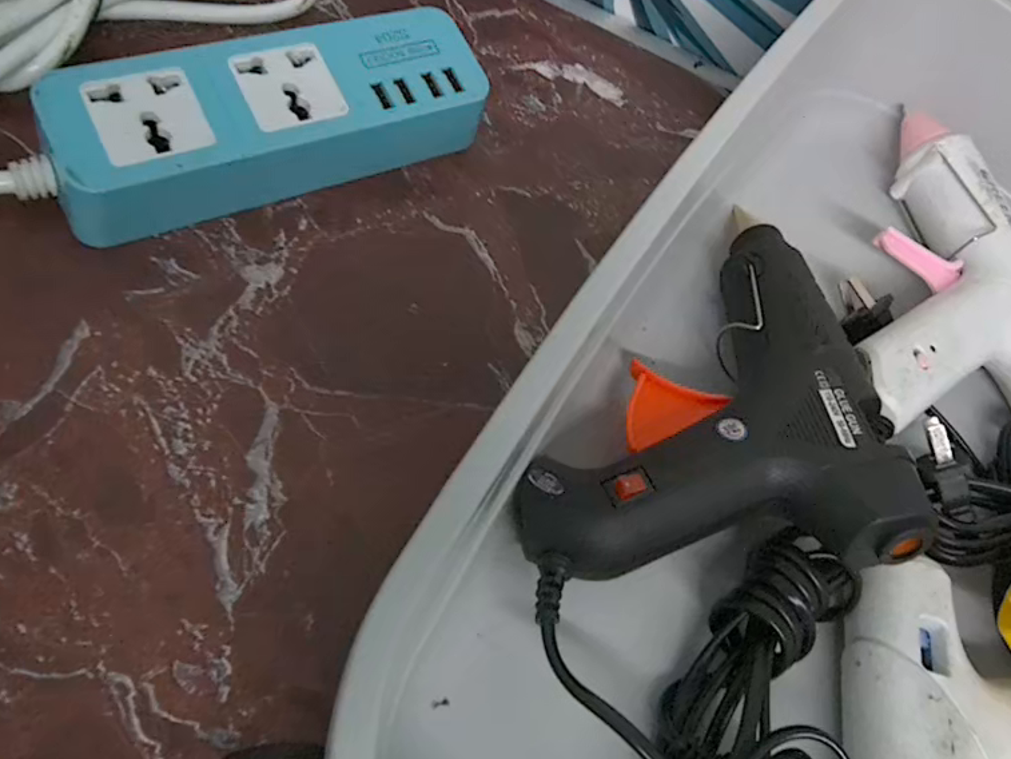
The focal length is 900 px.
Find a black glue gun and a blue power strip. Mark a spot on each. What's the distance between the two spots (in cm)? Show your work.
Black glue gun: pixel (795, 456), depth: about 31.1 cm
Blue power strip: pixel (198, 132), depth: about 31.2 cm
Difference across the image: about 23.2 cm
Depth difference = 31.2 - 31.1 = 0.1 cm
Distance = sqrt(difference across the image^2 + depth difference^2) = sqrt(23.2^2 + 0.1^2) = 23.2 cm
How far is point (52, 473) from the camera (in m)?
0.274
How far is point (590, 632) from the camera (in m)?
0.309
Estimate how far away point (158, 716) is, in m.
0.257
